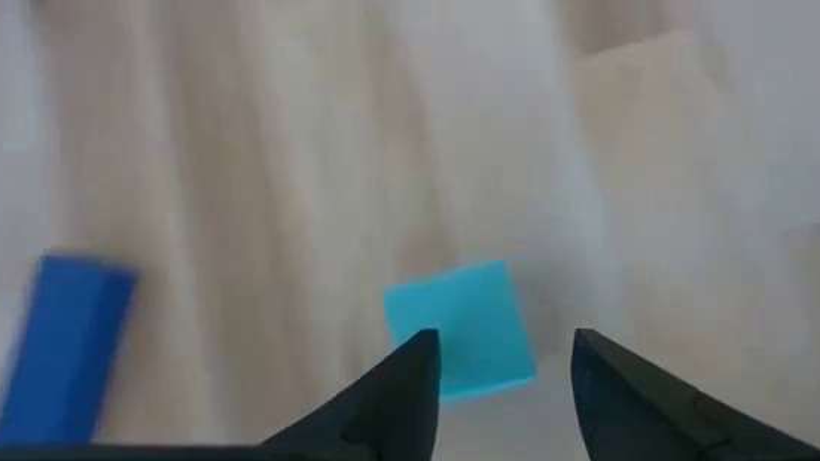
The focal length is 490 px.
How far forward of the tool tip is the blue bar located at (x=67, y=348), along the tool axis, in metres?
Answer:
To be level with the blue bar located at (x=67, y=348), the gripper must still advance 0.034 metres.
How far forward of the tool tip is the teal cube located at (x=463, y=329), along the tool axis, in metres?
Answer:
To be level with the teal cube located at (x=463, y=329), the gripper must still advance 0.010 metres.
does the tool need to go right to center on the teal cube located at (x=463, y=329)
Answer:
no
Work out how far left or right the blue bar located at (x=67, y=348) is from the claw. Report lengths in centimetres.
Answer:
Laterally, the blue bar located at (x=67, y=348) lies away from the gripper tips by 13.2 centimetres left.
